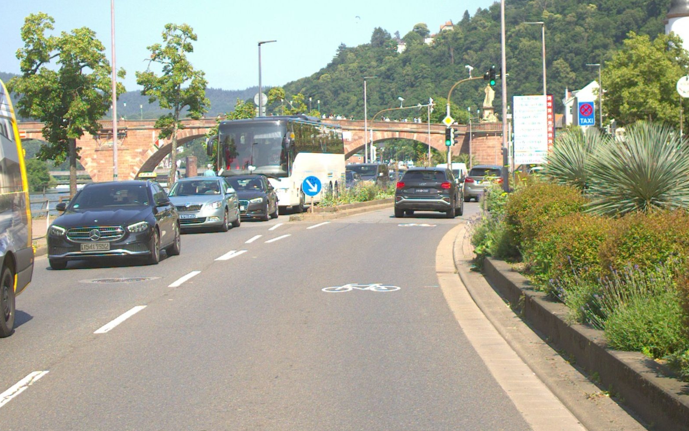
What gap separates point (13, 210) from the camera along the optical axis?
46.4 feet

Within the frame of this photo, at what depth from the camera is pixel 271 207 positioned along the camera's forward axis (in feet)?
147

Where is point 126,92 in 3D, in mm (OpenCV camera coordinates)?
(-6190, -3471, 42276)

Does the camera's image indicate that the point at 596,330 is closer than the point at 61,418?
No

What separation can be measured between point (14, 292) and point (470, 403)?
5.79m

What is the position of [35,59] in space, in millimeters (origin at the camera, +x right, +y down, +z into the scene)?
(-9709, -4867, 46732)

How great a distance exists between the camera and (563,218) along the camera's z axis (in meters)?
16.5

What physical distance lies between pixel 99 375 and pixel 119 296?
791 centimetres

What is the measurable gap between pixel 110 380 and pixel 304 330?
3.73m

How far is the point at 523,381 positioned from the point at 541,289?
15.2ft

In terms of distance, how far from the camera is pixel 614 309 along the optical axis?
10126mm

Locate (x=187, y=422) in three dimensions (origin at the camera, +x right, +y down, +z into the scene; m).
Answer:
(-0.98, 1.28, 9.28)

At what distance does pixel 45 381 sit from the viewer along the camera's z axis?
11.1 m

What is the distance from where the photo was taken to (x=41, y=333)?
1489cm

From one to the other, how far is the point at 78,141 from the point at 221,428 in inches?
1567

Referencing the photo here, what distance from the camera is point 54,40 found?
4581 centimetres

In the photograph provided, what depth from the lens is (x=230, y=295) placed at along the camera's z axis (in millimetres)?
18894

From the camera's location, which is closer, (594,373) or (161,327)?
(594,373)

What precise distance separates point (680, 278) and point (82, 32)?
3825 centimetres

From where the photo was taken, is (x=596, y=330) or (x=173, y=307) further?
(x=173, y=307)

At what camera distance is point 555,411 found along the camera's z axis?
9.34 meters

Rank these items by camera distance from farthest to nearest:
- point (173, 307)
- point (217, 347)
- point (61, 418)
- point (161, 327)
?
point (173, 307), point (161, 327), point (217, 347), point (61, 418)

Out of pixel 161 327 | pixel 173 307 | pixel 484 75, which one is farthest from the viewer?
pixel 484 75
